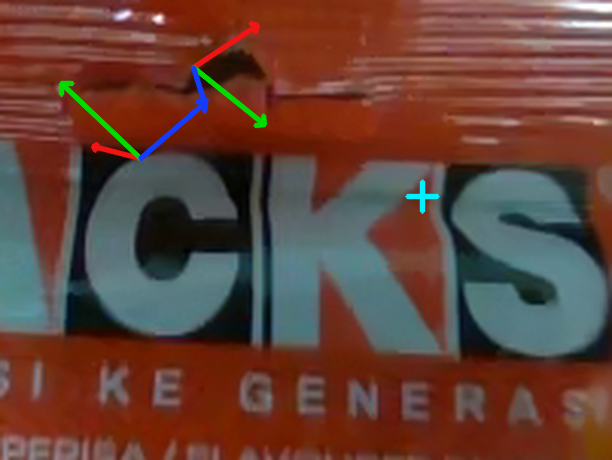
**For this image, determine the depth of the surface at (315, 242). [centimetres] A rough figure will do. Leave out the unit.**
9

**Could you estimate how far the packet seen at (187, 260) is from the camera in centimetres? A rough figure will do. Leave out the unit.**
9

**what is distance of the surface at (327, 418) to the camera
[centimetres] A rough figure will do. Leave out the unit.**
9

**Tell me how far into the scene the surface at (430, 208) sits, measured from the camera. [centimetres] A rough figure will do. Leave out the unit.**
9

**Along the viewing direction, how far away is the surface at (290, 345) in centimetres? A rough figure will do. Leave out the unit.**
9

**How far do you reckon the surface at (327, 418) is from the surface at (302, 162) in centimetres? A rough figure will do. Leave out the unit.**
2

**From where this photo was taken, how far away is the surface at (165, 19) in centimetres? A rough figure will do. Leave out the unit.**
8

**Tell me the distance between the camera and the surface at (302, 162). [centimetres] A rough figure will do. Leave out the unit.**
9

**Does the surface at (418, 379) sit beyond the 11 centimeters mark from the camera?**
nope

